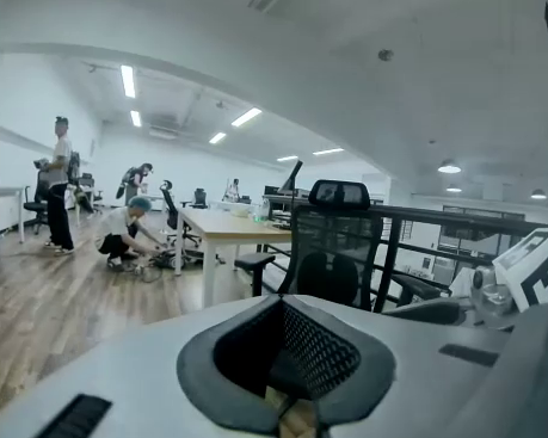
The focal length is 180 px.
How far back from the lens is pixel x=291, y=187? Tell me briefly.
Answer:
I'd say 1.30 metres.
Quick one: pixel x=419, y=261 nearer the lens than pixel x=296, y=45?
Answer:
no
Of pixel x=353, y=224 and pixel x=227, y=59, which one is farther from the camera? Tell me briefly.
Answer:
Pixel x=227, y=59 is deeper.
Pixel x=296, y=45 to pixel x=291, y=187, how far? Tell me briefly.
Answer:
2.17 metres or so.
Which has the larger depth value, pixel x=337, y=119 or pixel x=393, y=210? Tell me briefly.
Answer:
Pixel x=337, y=119 is deeper.
